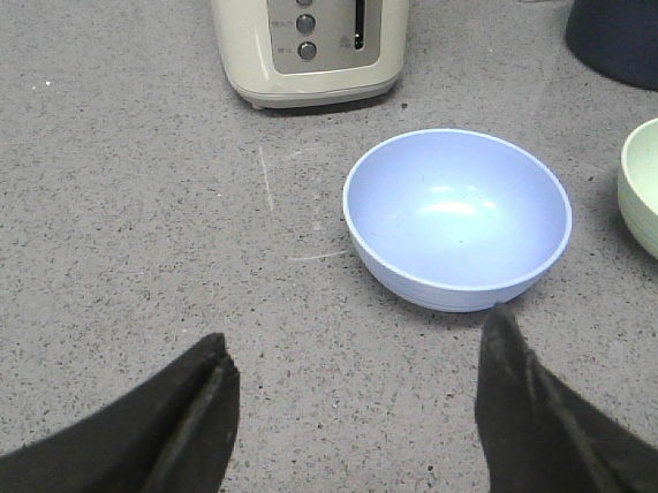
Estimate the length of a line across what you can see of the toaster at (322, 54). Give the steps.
Real size ≈ 14.4 cm
Edges: (220, 54), (403, 54)
Apparent size = 403 - 220 = 183 px
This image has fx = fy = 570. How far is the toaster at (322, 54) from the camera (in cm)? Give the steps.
Depth = focal length * real size / apparent size = 570 * 14.4 / 183 = 44.9 cm
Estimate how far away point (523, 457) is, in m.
0.10
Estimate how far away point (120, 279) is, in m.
0.36
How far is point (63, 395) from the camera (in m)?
0.31
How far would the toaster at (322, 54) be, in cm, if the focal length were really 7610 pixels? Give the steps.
Depth = focal length * real size / apparent size = 7610 * 14.4 / 183 = 598.8 cm
